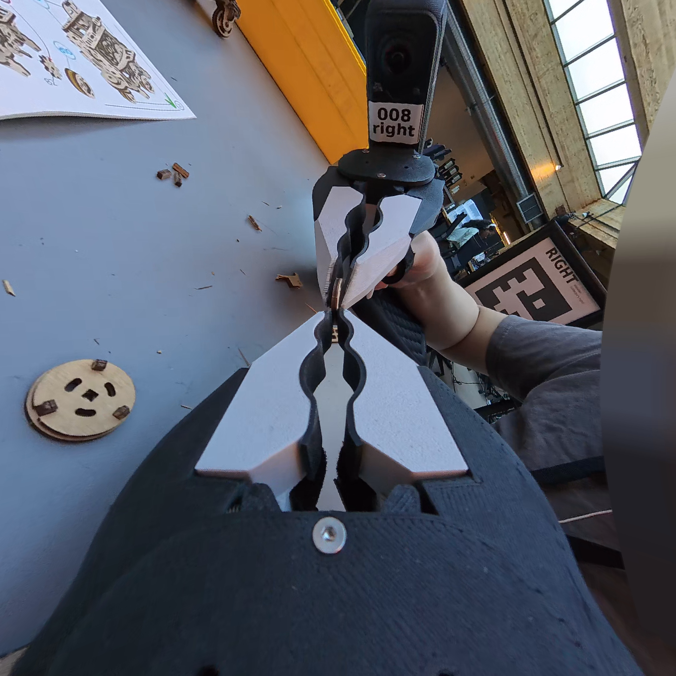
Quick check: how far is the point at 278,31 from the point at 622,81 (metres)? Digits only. 6.766
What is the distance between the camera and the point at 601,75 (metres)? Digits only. 4.488
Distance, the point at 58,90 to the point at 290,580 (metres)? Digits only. 0.202
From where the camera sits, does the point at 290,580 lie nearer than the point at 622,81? yes
